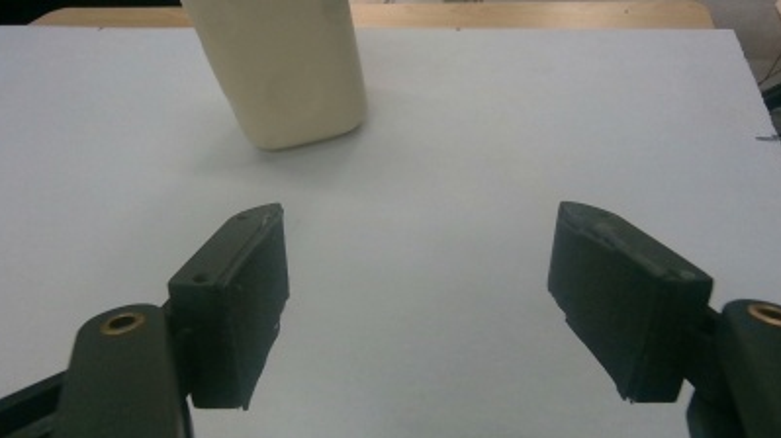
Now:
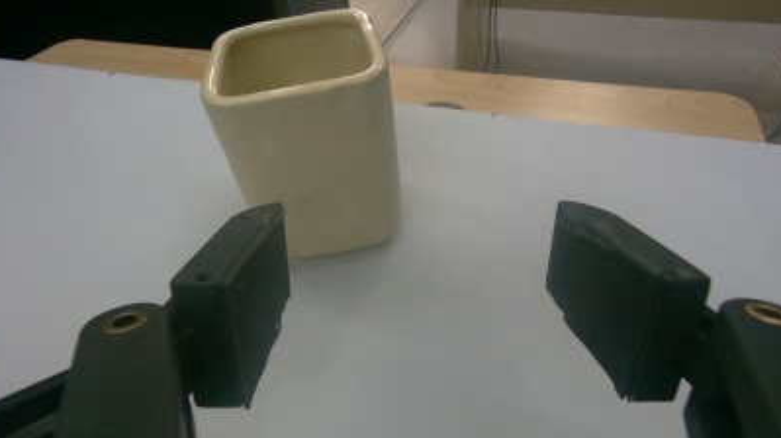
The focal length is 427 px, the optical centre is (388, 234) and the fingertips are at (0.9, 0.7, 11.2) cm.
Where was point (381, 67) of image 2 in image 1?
out of view
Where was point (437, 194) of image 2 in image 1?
[403, 94]
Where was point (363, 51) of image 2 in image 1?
out of view
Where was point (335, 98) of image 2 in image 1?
out of view
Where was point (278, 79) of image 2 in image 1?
out of view
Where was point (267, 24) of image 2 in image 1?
out of view
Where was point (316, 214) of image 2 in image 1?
[283, 100]
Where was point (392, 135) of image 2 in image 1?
[347, 16]
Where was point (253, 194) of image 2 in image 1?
[229, 88]
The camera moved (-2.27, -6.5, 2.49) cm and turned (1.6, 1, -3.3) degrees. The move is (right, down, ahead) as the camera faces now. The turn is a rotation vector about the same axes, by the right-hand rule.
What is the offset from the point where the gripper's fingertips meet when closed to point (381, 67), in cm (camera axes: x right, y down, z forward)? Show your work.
Same point in image 1: out of view, so can't triangulate
Depth by eye ≈ 18.0 cm
Right of the camera = (x − centre x) × depth / focal length = (381 − 388) × 18.0 / 427 = -0.3 cm
Down from the camera = (y − centre y) × depth / focal length = (67 − 234) × 18.0 / 427 = -7.0 cm
Offset = (right, down, depth) − fingertips = (-0.3, -7.0, 18.0) − (0.9, 0.7, 11.2) = (-1.2, -7.7, 6.8) cm
Between the fingers? no
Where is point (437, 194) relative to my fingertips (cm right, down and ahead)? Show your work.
Same point in image 1: (403, 94)
Lens distortion: small
With the camera's turn undone = (403, 94) rotated by (-1.6, -1, 3.3) degrees = (403, 108)
Disparity in y = 108 − 194 = -86 px
Pixels from centre = 108 − 234 = -126 px
Depth = (focal length × move down − pixels from centre × move ahead) / disparity = (427 × (-6.5) − (-126) × 2.49) / (-86) = (-2775.5 − (-313.74)) / (-86) = -2461.76 / (-86) = 28.6 cm
Right of the camera = (x − centre x) × depth / focal length = (437 − 388) × 28.6 / 427 = 3.3 cm
Down from the camera = (y − centre y) × depth / focal length = (194 − 234) × 28.6 / 427 = -2.7 cm
Offset = (right, down, depth) − fingertips = (3.3, -2.7, 28.6) − (0.9, 0.7, 11.2) = (2.4, -3.4, 17.4) cm
Between the fingers? no
